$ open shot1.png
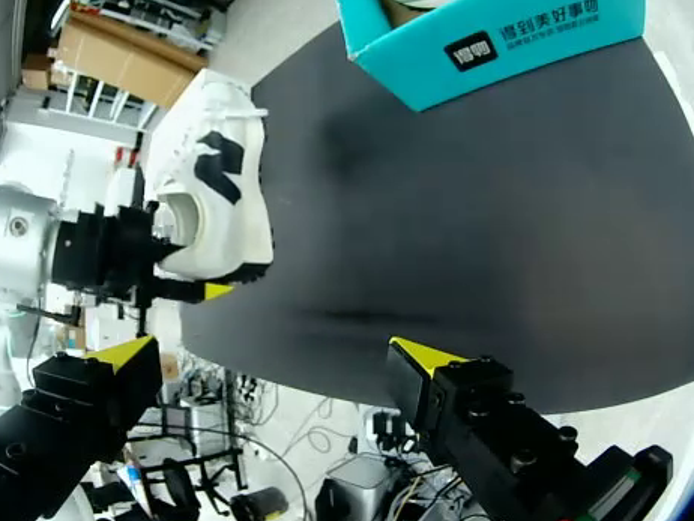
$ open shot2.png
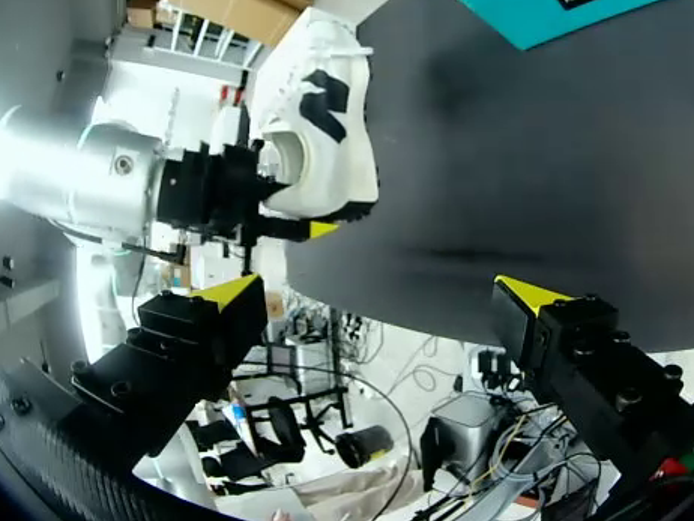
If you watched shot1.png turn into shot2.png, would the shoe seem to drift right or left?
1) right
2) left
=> 1
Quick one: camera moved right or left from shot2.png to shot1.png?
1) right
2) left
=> 1
